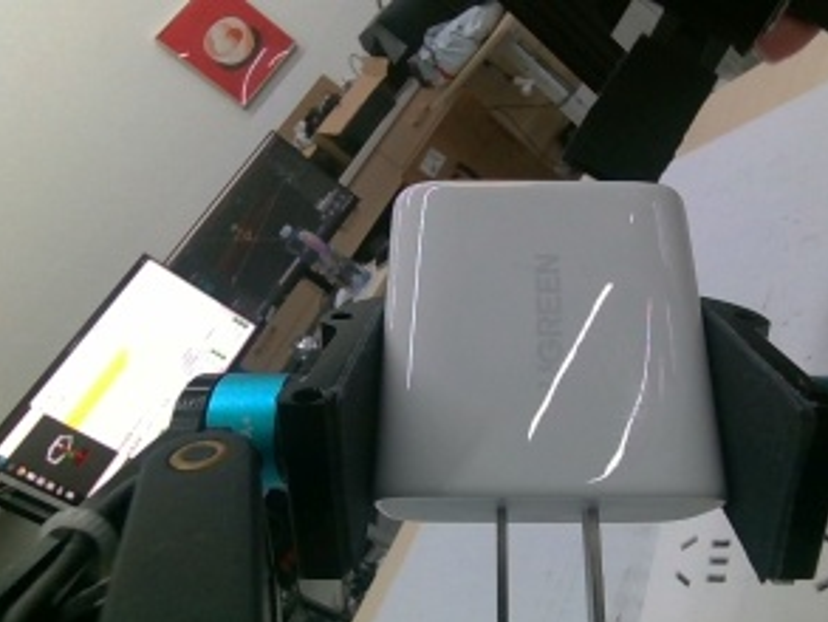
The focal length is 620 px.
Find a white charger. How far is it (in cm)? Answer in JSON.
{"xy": [546, 425], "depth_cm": 7.5}
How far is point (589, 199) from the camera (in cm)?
8.7
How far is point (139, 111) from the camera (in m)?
2.78
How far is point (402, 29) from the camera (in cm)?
253.4
